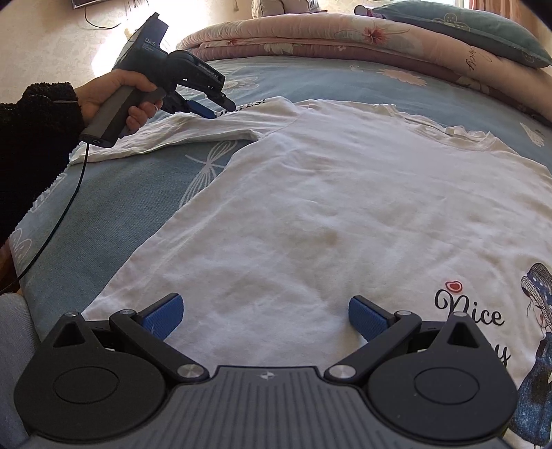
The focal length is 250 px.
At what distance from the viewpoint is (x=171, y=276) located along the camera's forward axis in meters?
0.180

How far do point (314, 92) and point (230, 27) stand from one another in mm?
812

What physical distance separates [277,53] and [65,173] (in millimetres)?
874

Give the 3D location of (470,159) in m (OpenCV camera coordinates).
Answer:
(0.262, -0.100, 0.243)

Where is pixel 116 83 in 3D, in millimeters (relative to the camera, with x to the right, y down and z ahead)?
(-174, -177, 219)

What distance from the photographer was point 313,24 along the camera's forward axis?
0.666m

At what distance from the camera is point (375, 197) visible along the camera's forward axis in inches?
8.39

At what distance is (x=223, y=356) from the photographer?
13.9 cm

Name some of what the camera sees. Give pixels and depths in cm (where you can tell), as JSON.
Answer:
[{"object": "folded quilt", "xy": [310, 37], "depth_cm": 72.2}, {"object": "pillow", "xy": [466, 24]}]

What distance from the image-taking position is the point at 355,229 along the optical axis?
0.191 metres

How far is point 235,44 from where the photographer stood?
2.882 ft

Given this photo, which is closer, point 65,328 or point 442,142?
point 65,328

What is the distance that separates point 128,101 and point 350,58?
80.4 cm

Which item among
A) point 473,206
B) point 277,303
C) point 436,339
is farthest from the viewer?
point 473,206

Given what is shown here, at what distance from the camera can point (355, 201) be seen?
21.1 cm

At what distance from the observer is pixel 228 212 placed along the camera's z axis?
0.216 metres

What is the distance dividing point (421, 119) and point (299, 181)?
265 millimetres

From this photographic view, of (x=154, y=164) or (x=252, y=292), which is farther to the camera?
(x=154, y=164)
